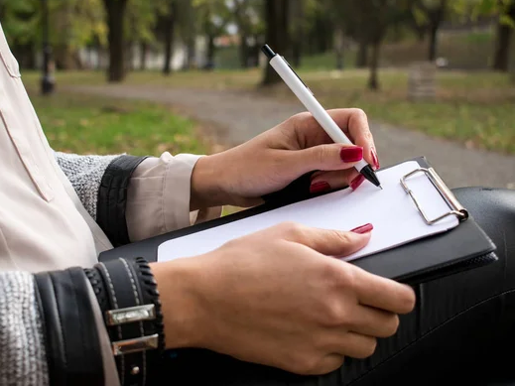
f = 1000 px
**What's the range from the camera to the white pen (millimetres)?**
around 735 mm

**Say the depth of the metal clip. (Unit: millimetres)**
around 649 mm

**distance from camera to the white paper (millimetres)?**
around 665 mm

